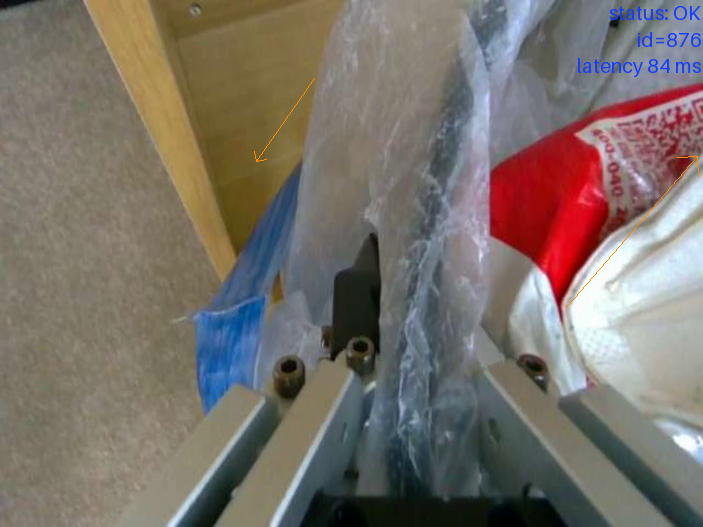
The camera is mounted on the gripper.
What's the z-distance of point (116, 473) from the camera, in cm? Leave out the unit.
38.2

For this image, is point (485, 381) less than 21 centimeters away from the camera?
yes

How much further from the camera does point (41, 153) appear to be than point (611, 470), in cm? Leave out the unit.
40.5

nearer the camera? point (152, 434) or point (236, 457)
point (236, 457)

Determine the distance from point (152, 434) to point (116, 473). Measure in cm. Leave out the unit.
4.4

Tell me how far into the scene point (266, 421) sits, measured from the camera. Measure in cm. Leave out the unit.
8.6

